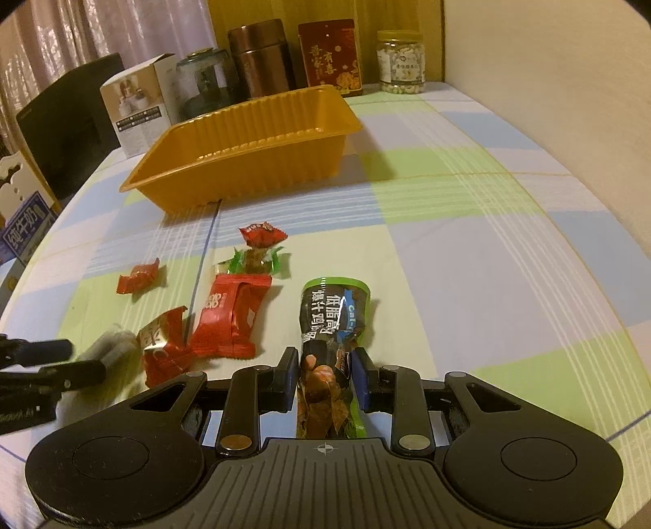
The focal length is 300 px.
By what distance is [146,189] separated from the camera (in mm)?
286

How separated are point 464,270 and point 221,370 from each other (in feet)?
0.632

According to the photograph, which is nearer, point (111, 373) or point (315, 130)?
point (111, 373)

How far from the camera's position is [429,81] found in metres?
0.584

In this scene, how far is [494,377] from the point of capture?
16.1 centimetres

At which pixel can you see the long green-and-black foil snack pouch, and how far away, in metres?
(331, 326), 0.152 metres

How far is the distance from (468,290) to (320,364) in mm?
134

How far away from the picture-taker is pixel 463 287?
0.209 meters

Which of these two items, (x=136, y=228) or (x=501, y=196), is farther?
(x=136, y=228)

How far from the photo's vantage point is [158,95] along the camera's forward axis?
43.0 cm

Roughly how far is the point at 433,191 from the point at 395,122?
0.206m

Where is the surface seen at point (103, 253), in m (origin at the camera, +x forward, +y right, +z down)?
(0.303, -0.274, -0.035)

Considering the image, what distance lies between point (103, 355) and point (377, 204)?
0.900 feet

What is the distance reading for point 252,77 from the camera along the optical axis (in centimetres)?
47.0

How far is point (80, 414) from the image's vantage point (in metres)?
0.171

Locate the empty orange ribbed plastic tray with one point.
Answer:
(260, 138)

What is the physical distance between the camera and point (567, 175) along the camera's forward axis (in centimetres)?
29.0

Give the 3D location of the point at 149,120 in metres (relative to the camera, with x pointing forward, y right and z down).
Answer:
(0.463, -0.345, -0.317)
